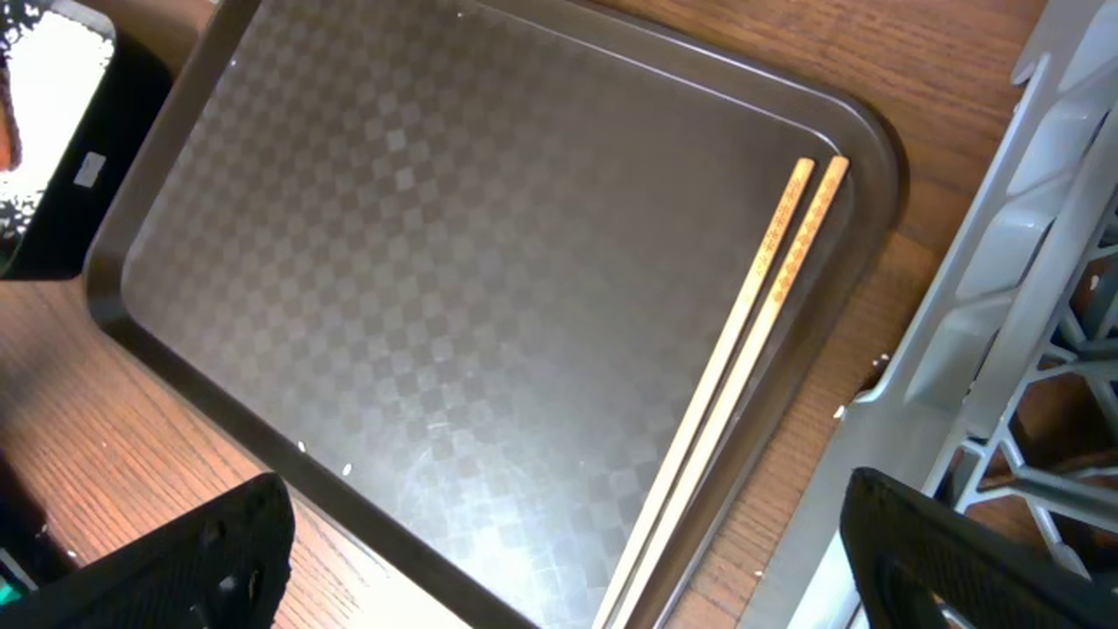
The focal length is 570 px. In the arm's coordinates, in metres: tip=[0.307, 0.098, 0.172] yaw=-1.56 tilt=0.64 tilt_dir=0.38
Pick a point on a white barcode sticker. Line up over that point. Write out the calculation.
White barcode sticker: at (95, 159)
Where the gripper would land: (653, 447)
Error right in the image ≈ -0.348 m
Error up in the image ≈ 0.170 m
Image right, in the arm's axes = (cos(yaw), sin(yaw)) = (cos(-1.56), sin(-1.56)) = (0.011, -1.000)
Image up, in the arm's axes = (-sin(yaw), cos(yaw)) = (1.000, 0.011)
Move = error right · image right + error up · image up = -0.348 · (0.011, -1.000) + 0.170 · (1.000, 0.011) = (0.166, 0.350) m
Goal = tip + move = (0.307, 0.098) + (0.166, 0.350) = (0.473, 0.448) m
Distance to move = √(0.166² + 0.350²) = 0.387 m
Lined up to begin with (within 0.02 m)? 0.387 ≥ 0.02, so no
